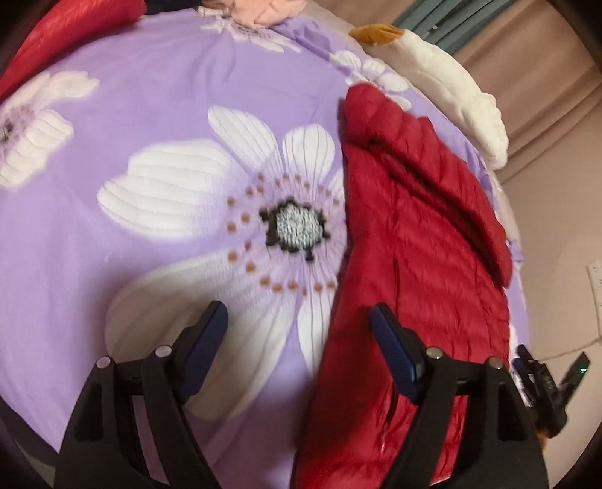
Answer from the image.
> Of pixel [246, 101] and the bed at [150, 113], which is a longer way from the camera? Answer in a sentence.
Pixel [246, 101] sits farther back.
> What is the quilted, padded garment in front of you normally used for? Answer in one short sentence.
It is worn to keep a person warm.
> Need depth of pixel [181, 82] from the camera. In centimeters, please. Answer in a sentence.
Its depth is about 17.2 cm.
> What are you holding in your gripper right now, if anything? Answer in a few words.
Nothing
> Estimate how far from the lens pixel [120, 140] is. In centimeters, please. Tell me briefly.
Maybe 12.0 cm.
> Straight-line distance, pixel [120, 140] to the bed at [150, 113], in centimeters? Tell me briefly.
roughly 4.0 cm
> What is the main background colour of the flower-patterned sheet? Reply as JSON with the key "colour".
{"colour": "purple"}
